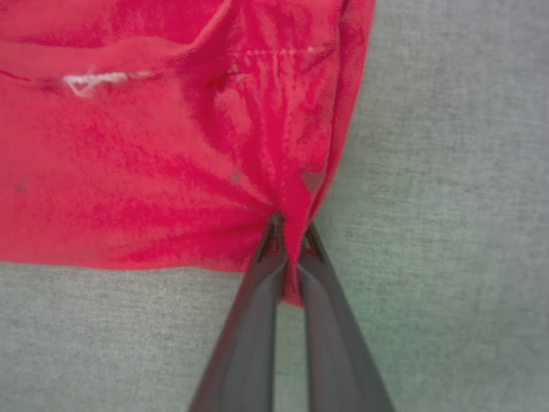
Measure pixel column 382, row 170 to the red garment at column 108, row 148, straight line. It comes to 94 mm.
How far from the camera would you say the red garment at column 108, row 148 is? Looks like 96 mm.
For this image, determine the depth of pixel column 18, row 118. Close to 97 mm.
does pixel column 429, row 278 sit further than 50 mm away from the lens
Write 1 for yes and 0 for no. 1
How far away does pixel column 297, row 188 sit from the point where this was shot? Estimated at 93 mm.
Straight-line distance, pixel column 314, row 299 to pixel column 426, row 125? That's roughly 70 mm.
